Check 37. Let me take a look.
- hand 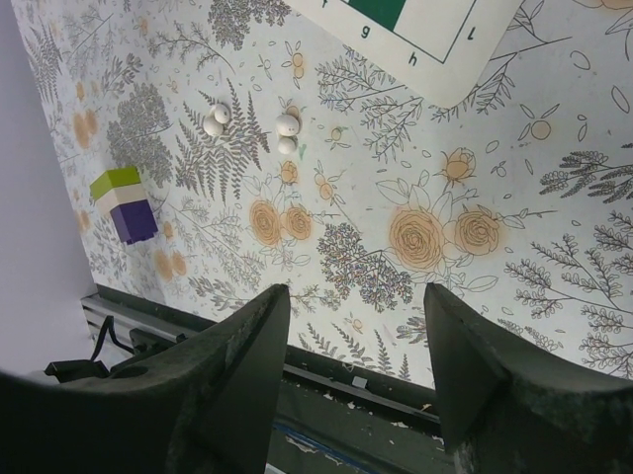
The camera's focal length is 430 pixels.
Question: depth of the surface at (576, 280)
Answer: 0.203 metres.

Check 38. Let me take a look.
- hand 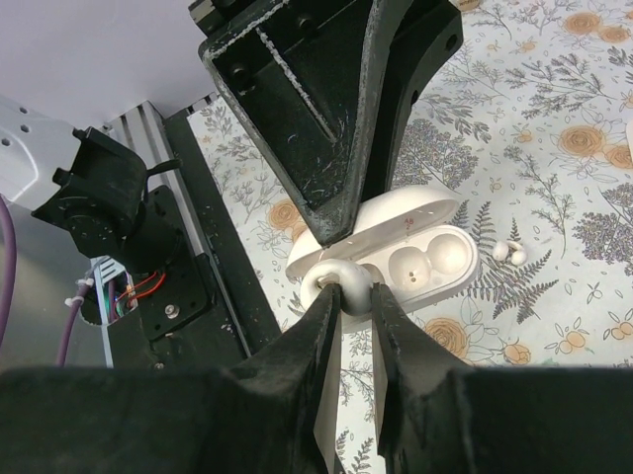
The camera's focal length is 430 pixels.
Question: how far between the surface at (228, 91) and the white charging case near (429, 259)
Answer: 0.093 metres.

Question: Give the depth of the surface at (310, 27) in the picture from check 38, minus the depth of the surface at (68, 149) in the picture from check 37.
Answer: -0.475 metres.

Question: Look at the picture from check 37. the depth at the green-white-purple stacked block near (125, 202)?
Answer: 0.491 metres.

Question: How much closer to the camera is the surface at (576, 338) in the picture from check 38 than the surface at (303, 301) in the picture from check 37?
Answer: 0.062 metres.

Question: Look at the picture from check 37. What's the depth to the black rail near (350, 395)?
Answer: 0.360 metres.

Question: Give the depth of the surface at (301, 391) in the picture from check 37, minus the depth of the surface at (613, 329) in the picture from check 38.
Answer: 0.105 metres.

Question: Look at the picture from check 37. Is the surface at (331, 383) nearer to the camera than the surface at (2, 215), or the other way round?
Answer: The surface at (331, 383).

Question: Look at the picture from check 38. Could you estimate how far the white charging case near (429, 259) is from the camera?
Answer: 0.152 metres.

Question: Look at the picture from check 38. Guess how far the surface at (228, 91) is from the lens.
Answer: 0.154 metres.

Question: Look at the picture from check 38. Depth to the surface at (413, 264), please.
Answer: 0.153 metres.

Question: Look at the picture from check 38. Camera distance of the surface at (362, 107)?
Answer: 0.143 metres.

